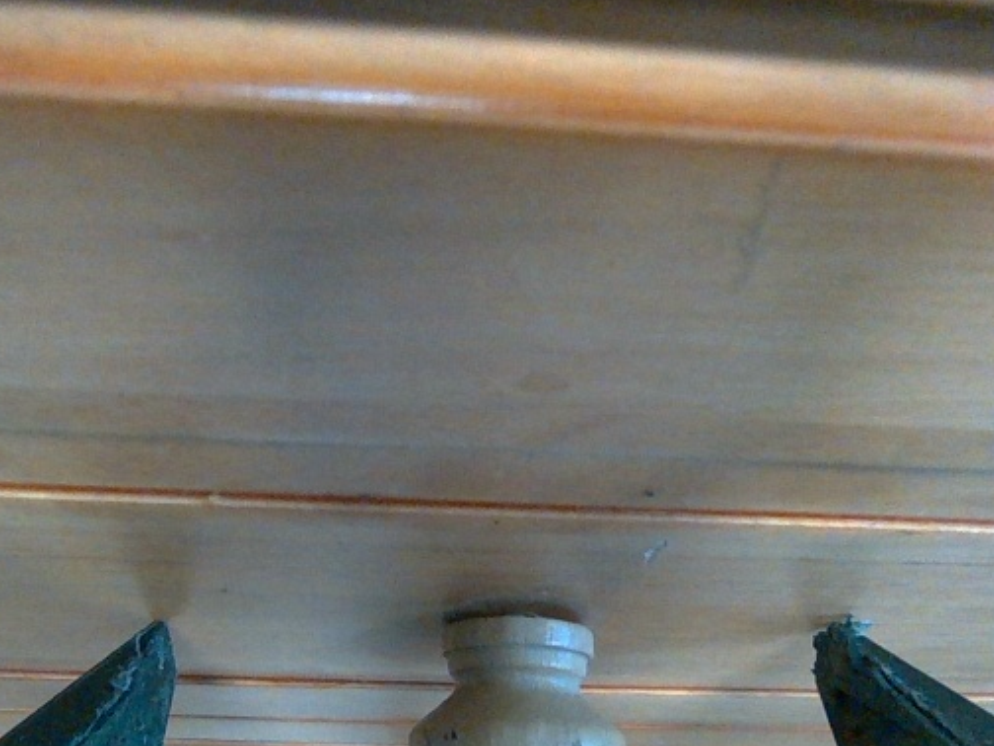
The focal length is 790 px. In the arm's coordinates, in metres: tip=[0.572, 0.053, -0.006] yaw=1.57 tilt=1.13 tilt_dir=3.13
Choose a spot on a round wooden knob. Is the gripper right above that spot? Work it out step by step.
Round wooden knob: pixel (515, 713)
Going straight down, the gripper lands at: (478, 640)
Gap right in the picture ≈ 0.002 m
Gap up in the picture ≈ -0.012 m
Picture right, in the arm's axes = (cos(yaw), sin(yaw)) = (cos(1.57), sin(1.57)) = (0.001, 1.000)
Picture up, in the arm's axes = (-sin(yaw), cos(yaw)) = (-1.000, 0.001)
Move = gap right * picture right + gap up * picture up = 0.002 * (0.001, 1.000) + (-0.012) * (-1.000, 0.001) = (0.012, 0.002) m
Target = tip + move = (0.572, 0.053) + (0.012, 0.002) = (0.584, 0.055) m
Length of the move = sqrt(0.012^2 + 0.002^2) = 0.012 m
Lined up (within 0.02 m)? 0.012 < 0.02, so yes
